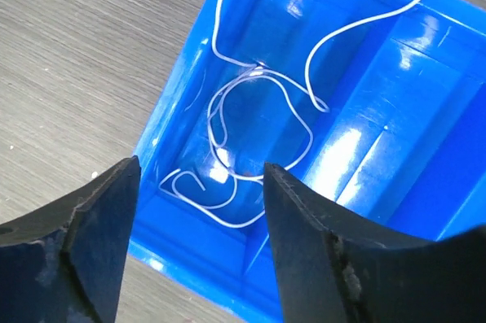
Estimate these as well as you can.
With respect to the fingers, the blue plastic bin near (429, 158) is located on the right.
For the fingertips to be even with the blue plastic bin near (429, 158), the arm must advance 5.9 cm.
